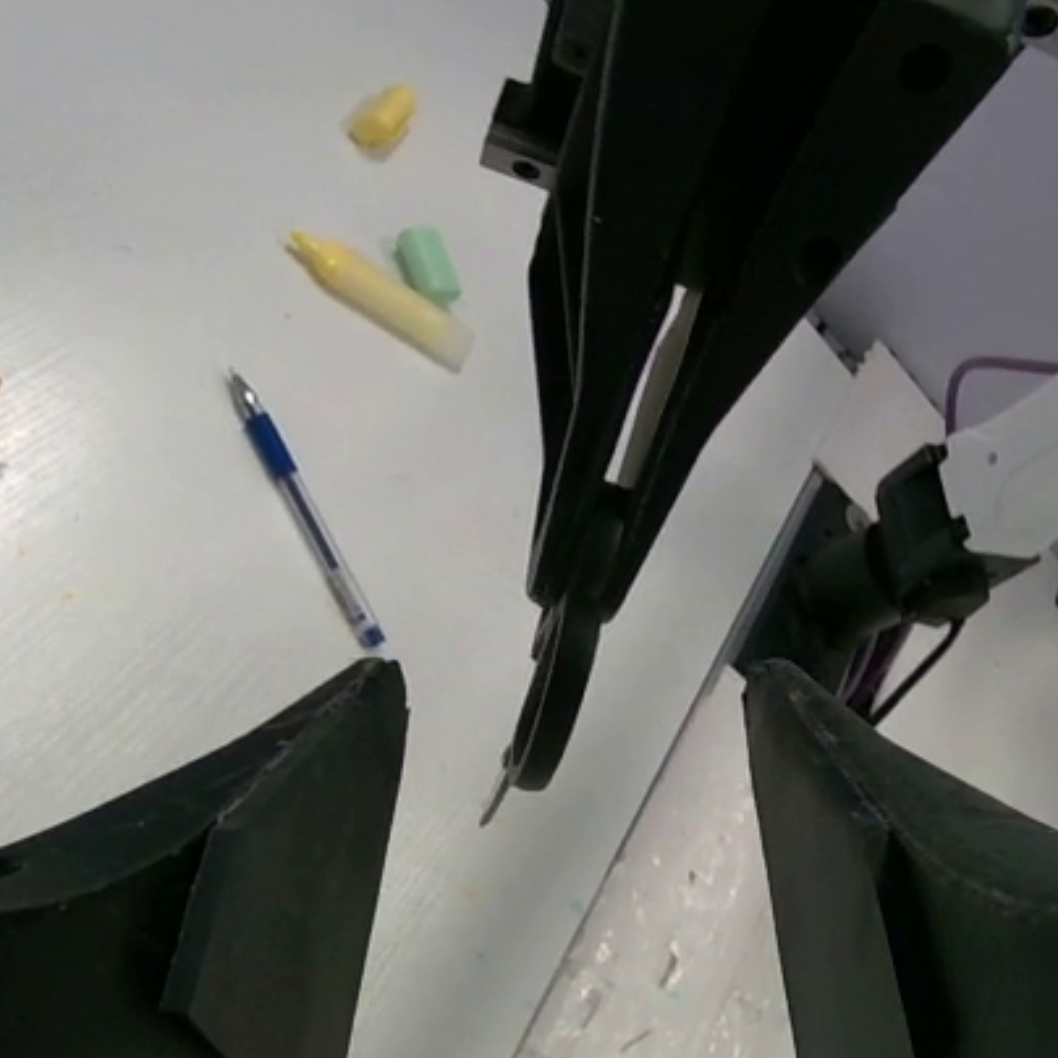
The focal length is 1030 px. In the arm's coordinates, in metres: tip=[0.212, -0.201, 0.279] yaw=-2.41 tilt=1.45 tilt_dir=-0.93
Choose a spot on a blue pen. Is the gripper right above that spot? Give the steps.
Blue pen: at (257, 425)
Where the gripper would land: (98, 945)
Error right in the picture ≈ 0.012 m
Error up in the picture ≈ 0.214 m
Picture right, in the arm's axes = (cos(yaw), sin(yaw)) = (cos(-2.41), sin(-2.41)) = (-0.744, -0.668)
Picture up, in the arm's axes = (-sin(yaw), cos(yaw)) = (0.668, -0.744)
Move = error right × picture right + error up × picture up = 0.012 × (-0.744, -0.668) + 0.214 × (0.668, -0.744) = (0.134, -0.167) m
Target = tip + move = (0.212, -0.201) + (0.134, -0.167) = (0.346, -0.368) m
Distance to move = √(0.134² + (-0.167)²) = 0.214 m
Lined up (within 0.02 m)? 0.214 ≥ 0.02, so no
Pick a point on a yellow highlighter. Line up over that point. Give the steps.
Yellow highlighter: at (333, 263)
Where the gripper would land: (98, 945)
Error right in the picture ≈ 0.030 m
Error up in the picture ≈ 0.319 m
Picture right, in the arm's axes = (cos(yaw), sin(yaw)) = (cos(-2.41), sin(-2.41)) = (-0.744, -0.668)
Picture up, in the arm's axes = (-sin(yaw), cos(yaw)) = (0.668, -0.744)
Move = error right × picture right + error up × picture up = 0.030 × (-0.744, -0.668) + 0.319 × (0.668, -0.744) = (0.191, -0.257) m
Target = tip + move = (0.212, -0.201) + (0.191, -0.257) = (0.403, -0.458) m
Distance to move = √(0.191² + (-0.257)²) = 0.320 m
Lined up already (within 0.02 m)? 0.320 ≥ 0.02, so no
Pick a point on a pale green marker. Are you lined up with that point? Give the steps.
Pale green marker: at (422, 255)
Where the gripper would land: (98, 945)
Error right in the picture ≈ 0.073 m
Error up in the picture ≈ 0.347 m
Picture right, in the arm's axes = (cos(yaw), sin(yaw)) = (cos(-2.41), sin(-2.41)) = (-0.744, -0.668)
Picture up, in the arm's axes = (-sin(yaw), cos(yaw)) = (0.668, -0.744)
Move = error right × picture right + error up × picture up = 0.073 × (-0.744, -0.668) + 0.347 × (0.668, -0.744) = (0.177, -0.307) m
Target = tip + move = (0.212, -0.201) + (0.177, -0.307) = (0.389, -0.508) m
Distance to move = √(0.177² + (-0.307)²) = 0.354 m
Lined up (within 0.02 m)? 0.354 ≥ 0.02, so no
